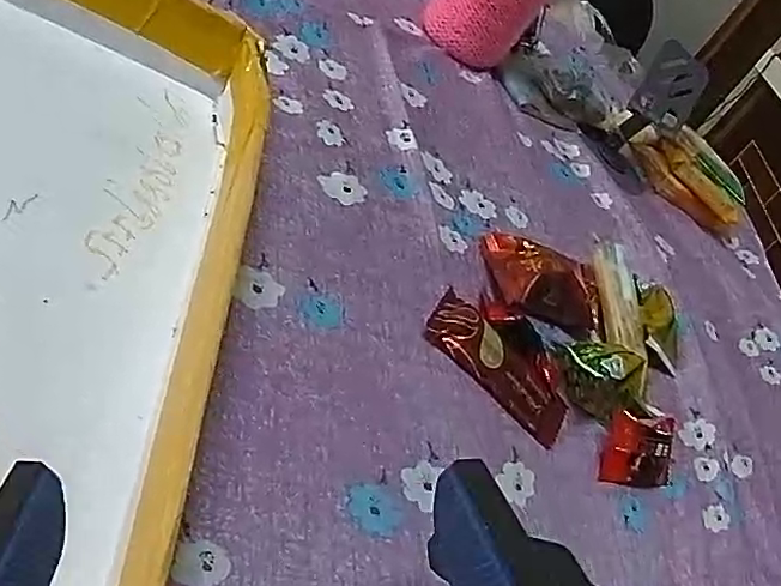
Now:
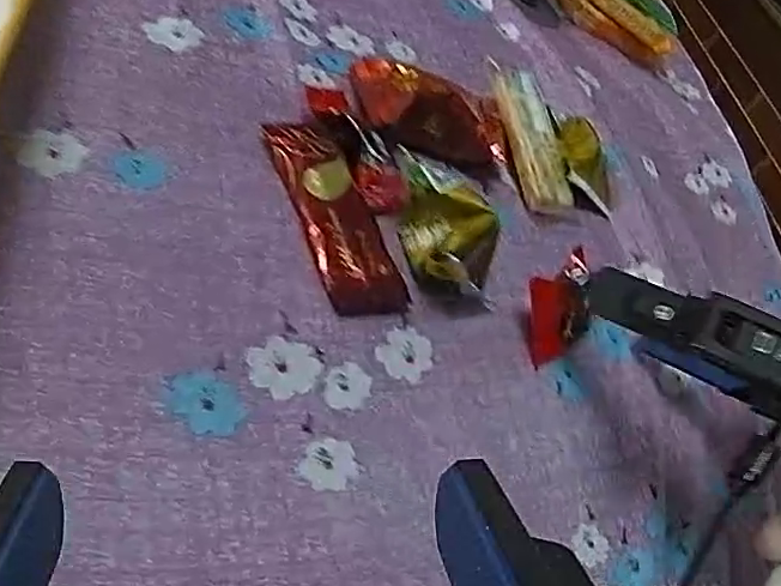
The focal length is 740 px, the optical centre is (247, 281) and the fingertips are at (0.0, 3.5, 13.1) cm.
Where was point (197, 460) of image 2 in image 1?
[366, 554]
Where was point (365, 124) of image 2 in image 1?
[499, 297]
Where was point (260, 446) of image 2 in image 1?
[411, 547]
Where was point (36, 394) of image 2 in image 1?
[250, 490]
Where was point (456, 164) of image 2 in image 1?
[563, 328]
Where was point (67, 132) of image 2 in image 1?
[266, 271]
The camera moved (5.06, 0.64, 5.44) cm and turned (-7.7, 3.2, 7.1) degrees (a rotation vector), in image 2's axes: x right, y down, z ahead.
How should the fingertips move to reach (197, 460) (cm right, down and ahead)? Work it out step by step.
Same point in image 1: (366, 554)
Lens distortion: too large to triangulate
Depth ~ 19.7 cm
Right of the camera ~ -1.4 cm
Down from the camera ~ 4.9 cm
Offset = (right, down, depth) - fingertips = (-1.4, 4.9, 19.7) - (0.0, 3.5, 13.1) = (-1.4, 1.4, 6.6) cm
Between the fingers? no
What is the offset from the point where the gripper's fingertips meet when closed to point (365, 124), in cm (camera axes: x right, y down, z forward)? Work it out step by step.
Same point in image 1: (499, 297)
Lens distortion: too large to triangulate
Depth ~ 31.3 cm
Right of the camera ~ 5.1 cm
Down from the camera ~ -6.8 cm
Offset = (right, down, depth) - fingertips = (5.1, -6.8, 31.3) - (0.0, 3.5, 13.1) = (5.1, -10.3, 18.2) cm
Between the fingers? no
